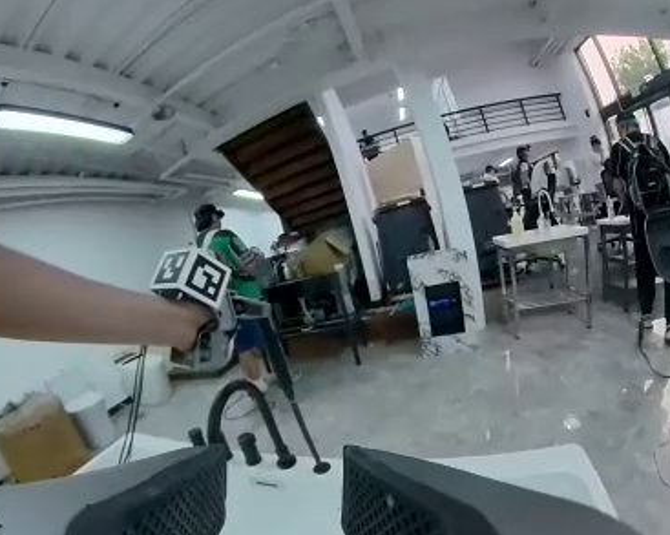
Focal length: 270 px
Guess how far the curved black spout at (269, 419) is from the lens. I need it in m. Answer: 0.57 meters
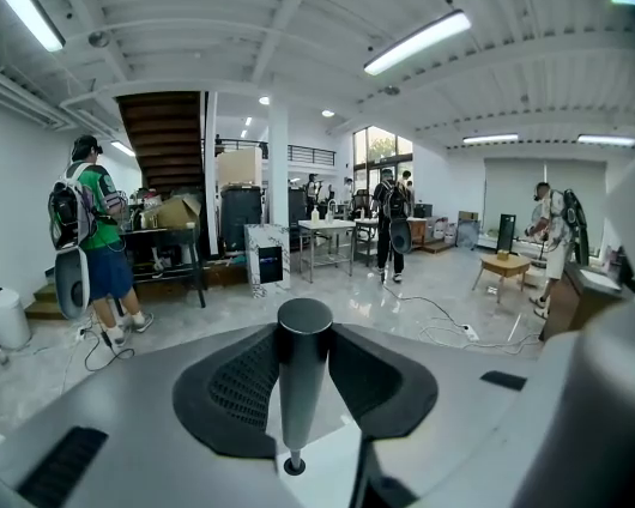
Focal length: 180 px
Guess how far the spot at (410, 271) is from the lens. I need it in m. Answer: 2.94 meters
